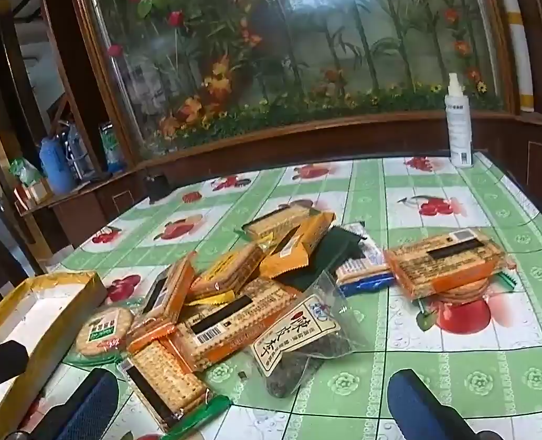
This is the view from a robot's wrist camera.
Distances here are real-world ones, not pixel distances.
The spot at pixel (x=36, y=112) and the spot at pixel (x=71, y=157) are 75.9 cm apart.
The spot at pixel (x=205, y=238) sits 47.6 cm from the camera.
Looking through the camera, the spot at pixel (x=151, y=74) is about 139.6 cm away.
From the spot at pixel (x=151, y=74) to the spot at pixel (x=205, y=238) it is 128.5 cm.
